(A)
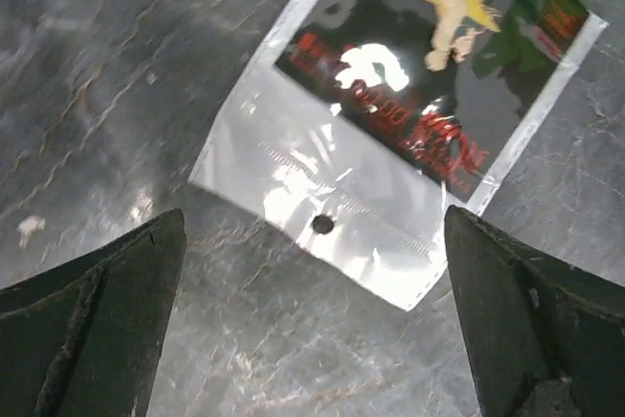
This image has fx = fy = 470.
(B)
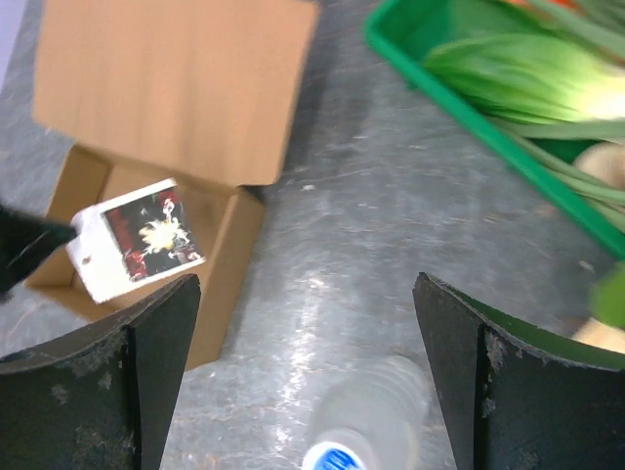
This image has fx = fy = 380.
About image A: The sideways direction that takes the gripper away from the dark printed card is left.
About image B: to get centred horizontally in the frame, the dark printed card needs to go right.
